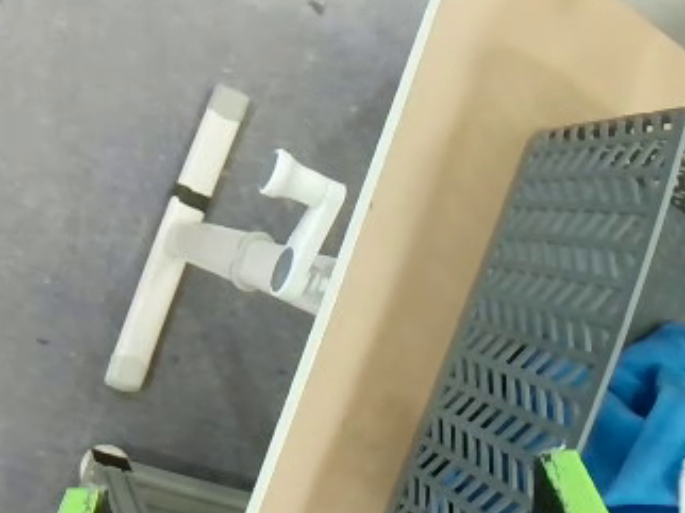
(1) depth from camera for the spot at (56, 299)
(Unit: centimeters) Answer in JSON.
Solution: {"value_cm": 116.4}
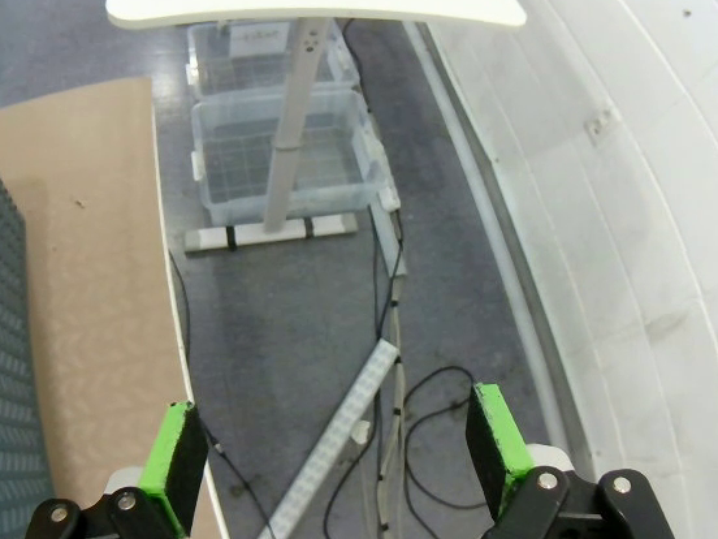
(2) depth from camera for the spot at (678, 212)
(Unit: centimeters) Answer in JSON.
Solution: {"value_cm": 87.8}
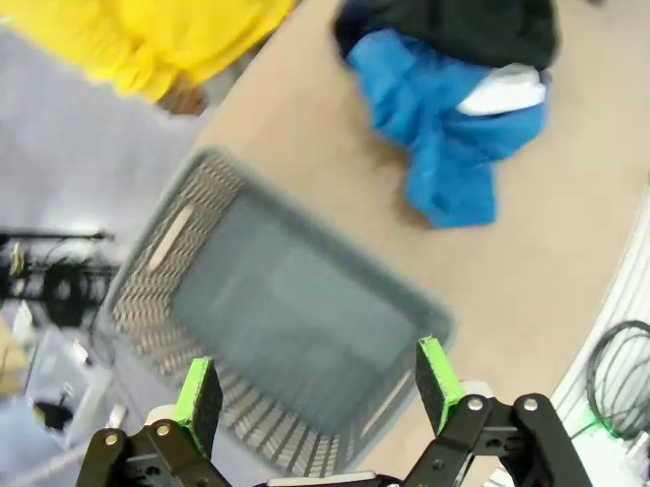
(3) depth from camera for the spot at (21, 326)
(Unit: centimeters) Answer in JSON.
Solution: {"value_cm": 140.6}
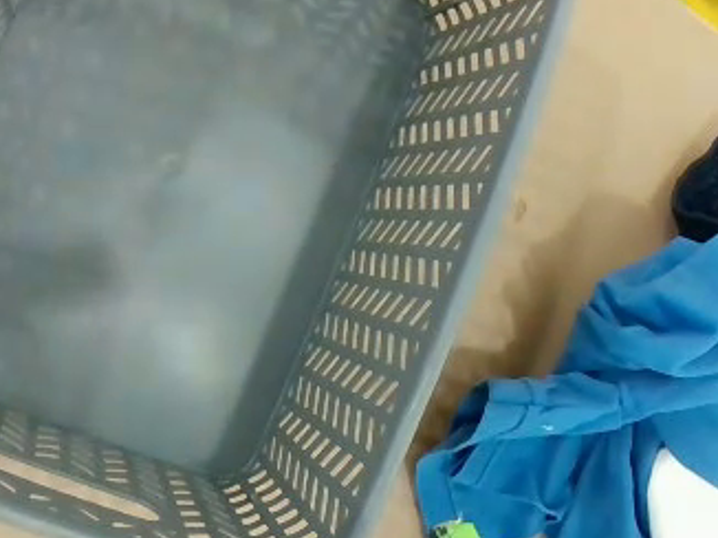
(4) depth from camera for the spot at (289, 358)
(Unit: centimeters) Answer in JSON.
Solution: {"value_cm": 41.0}
